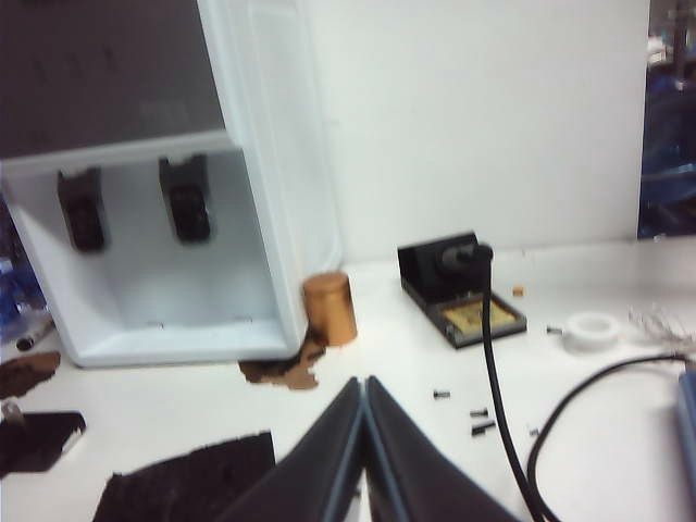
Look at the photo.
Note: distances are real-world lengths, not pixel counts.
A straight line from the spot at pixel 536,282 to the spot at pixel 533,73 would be 237 millimetres long.
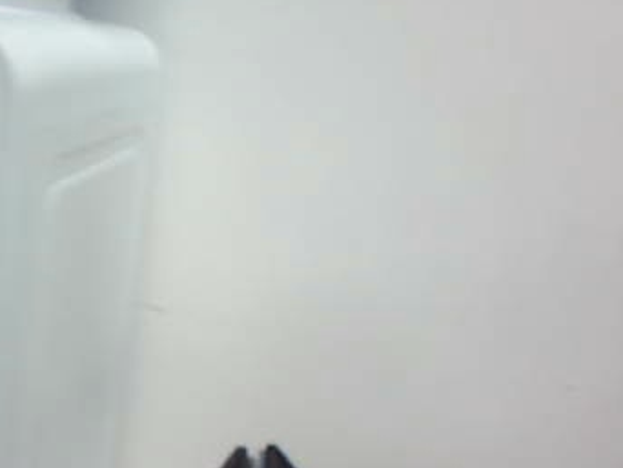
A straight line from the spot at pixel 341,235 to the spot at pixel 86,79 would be 222 millimetres long.
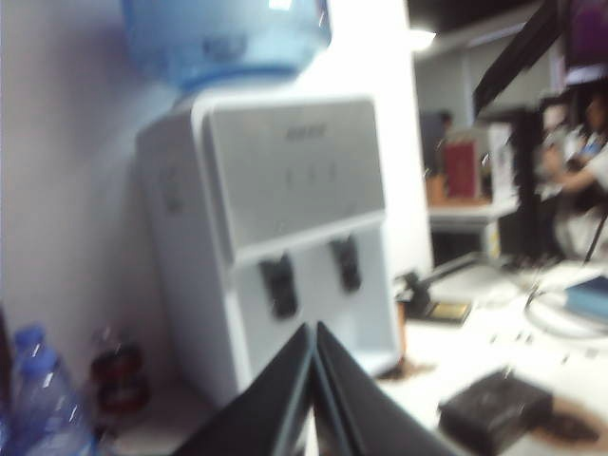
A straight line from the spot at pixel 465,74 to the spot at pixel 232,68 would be 2821 millimetres long.
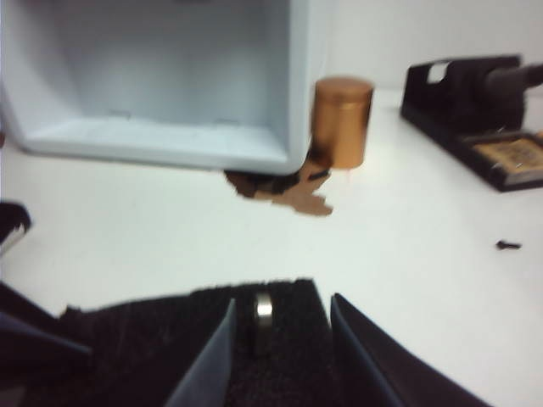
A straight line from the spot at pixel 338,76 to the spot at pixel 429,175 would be 108 millimetres long.
